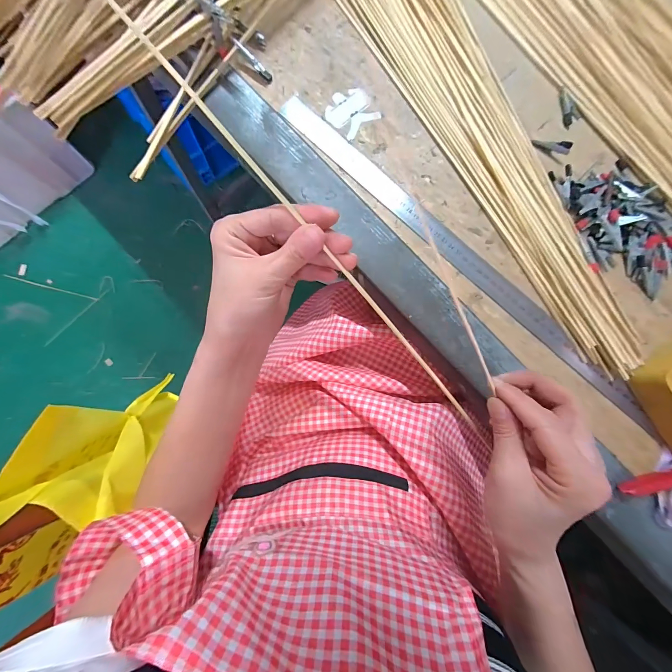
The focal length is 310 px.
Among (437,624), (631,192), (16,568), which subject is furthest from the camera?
(631,192)

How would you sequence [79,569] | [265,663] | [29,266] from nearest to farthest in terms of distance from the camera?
[265,663] < [79,569] < [29,266]

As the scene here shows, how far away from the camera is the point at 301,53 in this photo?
0.35 metres

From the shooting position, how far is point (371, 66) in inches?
13.95

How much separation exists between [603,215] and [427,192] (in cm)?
19.5

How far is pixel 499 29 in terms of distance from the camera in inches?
14.72

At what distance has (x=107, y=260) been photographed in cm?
95.6

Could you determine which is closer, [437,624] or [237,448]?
[437,624]

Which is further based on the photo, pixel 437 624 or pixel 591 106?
pixel 591 106

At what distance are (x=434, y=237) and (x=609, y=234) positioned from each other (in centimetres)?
18.9

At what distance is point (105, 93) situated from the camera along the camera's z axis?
0.28 m

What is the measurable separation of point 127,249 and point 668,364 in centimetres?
123.2

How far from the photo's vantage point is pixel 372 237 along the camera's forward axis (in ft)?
1.06

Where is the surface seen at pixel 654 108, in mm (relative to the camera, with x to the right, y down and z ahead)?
(381, -272, 366)

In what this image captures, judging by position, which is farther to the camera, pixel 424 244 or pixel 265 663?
pixel 424 244

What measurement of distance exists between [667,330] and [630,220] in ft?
0.41

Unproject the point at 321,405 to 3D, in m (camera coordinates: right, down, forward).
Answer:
(-0.017, 0.086, 0.383)

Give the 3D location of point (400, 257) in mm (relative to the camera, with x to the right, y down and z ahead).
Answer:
(68, -83, 324)

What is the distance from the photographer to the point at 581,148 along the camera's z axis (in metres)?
0.35

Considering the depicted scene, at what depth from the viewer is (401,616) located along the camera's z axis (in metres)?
0.19

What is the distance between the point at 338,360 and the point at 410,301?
155mm

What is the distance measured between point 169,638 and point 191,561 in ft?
0.24

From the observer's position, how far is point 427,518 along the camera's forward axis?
31.9 cm
